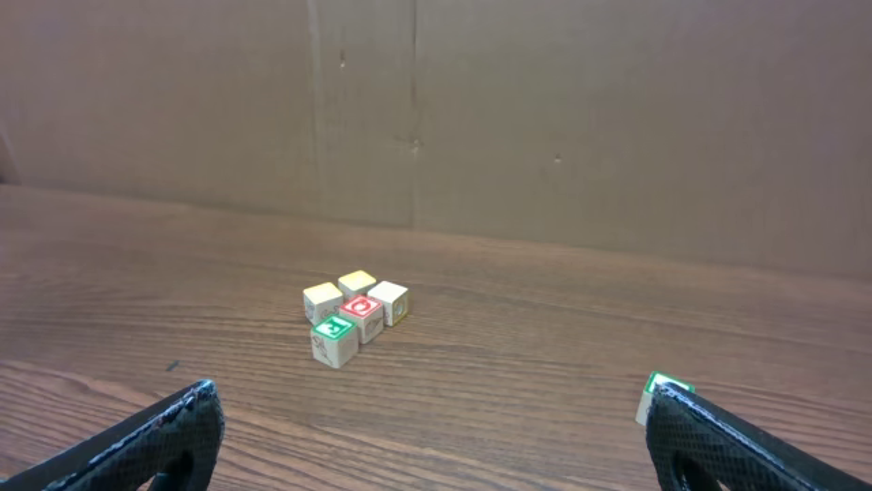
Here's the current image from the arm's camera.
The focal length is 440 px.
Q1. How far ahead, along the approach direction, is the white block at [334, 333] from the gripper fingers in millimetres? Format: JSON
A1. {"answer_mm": 237}

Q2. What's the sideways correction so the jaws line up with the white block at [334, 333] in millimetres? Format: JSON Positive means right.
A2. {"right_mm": -84}

